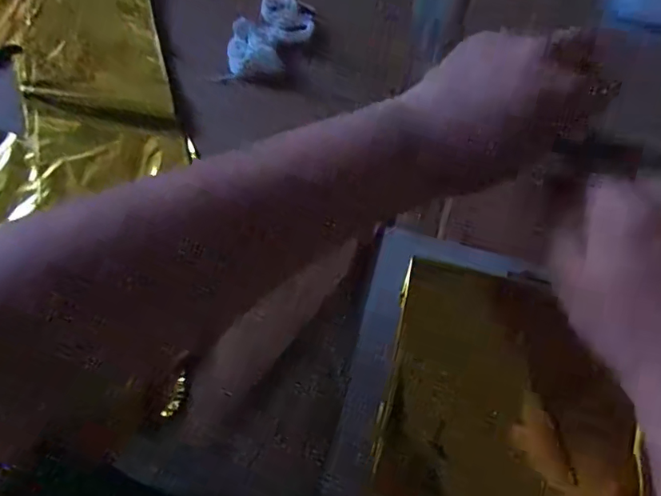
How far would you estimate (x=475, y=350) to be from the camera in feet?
0.97

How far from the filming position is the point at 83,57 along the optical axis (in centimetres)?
40.9

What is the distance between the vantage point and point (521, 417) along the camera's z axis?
28.0cm

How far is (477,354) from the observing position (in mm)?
294

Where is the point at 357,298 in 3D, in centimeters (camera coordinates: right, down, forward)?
(1.9, 3.3, 31.2)

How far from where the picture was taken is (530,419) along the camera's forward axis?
0.911ft

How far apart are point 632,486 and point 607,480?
0.01m

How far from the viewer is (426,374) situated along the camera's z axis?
299mm

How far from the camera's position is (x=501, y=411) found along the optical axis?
0.938ft

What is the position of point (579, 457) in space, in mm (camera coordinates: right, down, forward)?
(137, 114, 263)

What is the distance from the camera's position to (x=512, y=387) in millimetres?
285

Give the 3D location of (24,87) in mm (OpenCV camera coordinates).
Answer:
(-223, -118, 364)

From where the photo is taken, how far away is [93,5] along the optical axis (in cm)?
40.7

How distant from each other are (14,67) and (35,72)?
0.02 m

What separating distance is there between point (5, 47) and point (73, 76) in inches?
1.89
